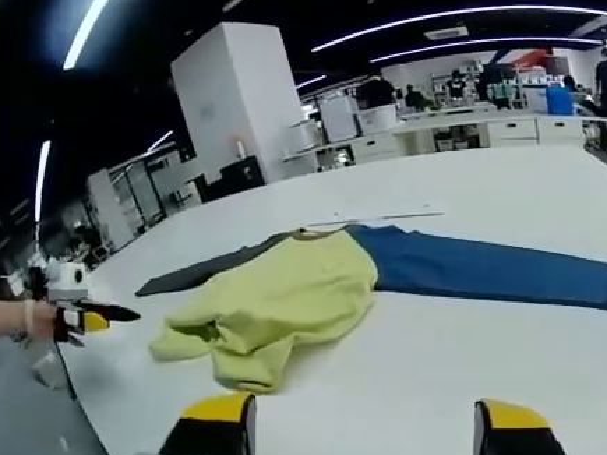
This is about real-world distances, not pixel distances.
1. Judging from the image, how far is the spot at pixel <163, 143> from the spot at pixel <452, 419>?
7.05 metres
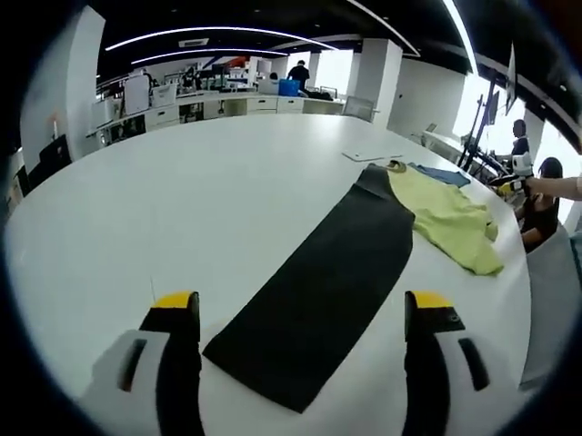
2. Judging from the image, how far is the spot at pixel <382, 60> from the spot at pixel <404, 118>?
1.73 metres
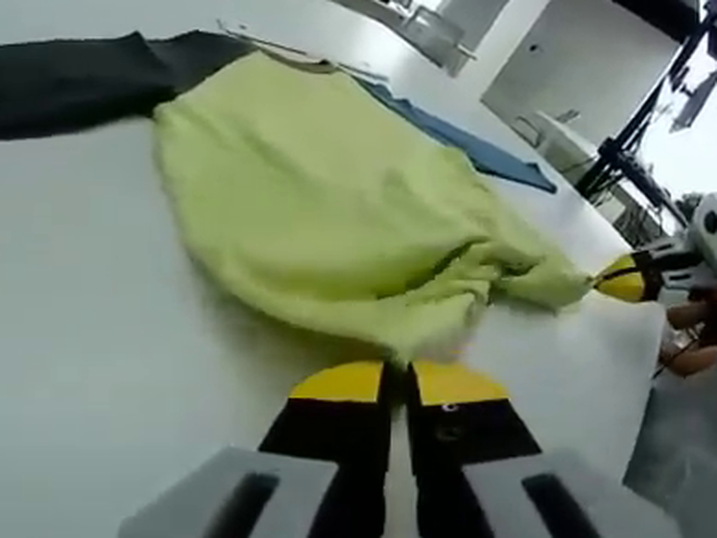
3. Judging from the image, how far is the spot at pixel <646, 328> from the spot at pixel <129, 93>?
0.59 metres
